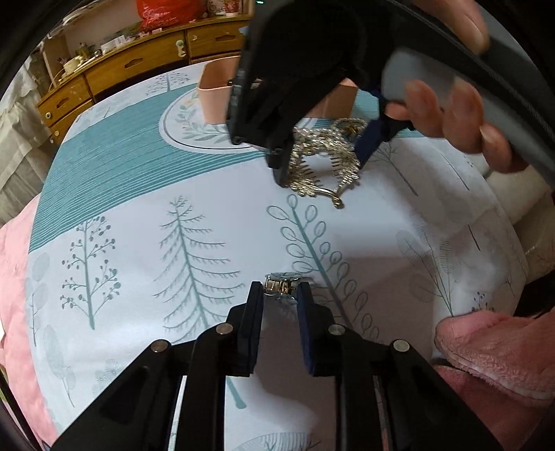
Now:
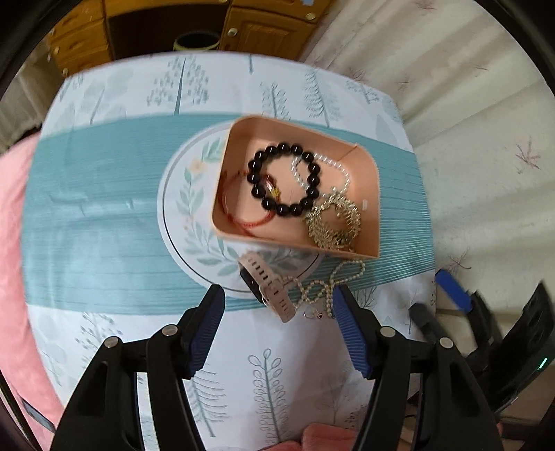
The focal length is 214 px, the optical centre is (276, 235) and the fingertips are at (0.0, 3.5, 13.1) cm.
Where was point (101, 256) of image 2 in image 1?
[106, 171]
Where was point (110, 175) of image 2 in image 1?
[121, 128]
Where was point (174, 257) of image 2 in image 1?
[174, 144]
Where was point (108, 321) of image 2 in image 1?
[100, 220]
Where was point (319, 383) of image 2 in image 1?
[397, 246]
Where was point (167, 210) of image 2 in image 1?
[167, 125]
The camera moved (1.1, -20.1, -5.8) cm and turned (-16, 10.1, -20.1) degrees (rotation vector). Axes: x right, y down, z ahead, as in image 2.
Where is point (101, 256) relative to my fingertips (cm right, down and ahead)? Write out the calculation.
Same point in image 1: (106, 171)
Lens distortion: too large to triangulate
Depth ≈ 16.8 cm
Right of the camera ≈ -18.4 cm
Down from the camera ≈ 2.3 cm
Offset = (right, down, depth) - fingertips = (-18.4, 2.3, 16.8) - (0.0, 3.5, 13.1) = (-18.4, -1.2, 3.7) cm
If I closed now, would that point be between the fingertips? no
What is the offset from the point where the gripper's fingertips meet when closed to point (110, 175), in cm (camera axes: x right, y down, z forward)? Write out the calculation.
Same point in image 1: (121, 128)
Lens distortion: too large to triangulate
Depth ≈ 17.8 cm
Right of the camera ≈ -18.5 cm
Down from the camera ≈ -6.7 cm
Offset = (right, down, depth) - fingertips = (-18.5, -6.7, 17.8) - (0.0, 3.5, 13.1) = (-18.5, -10.2, 4.7) cm
If I closed now, would that point be between the fingertips? no
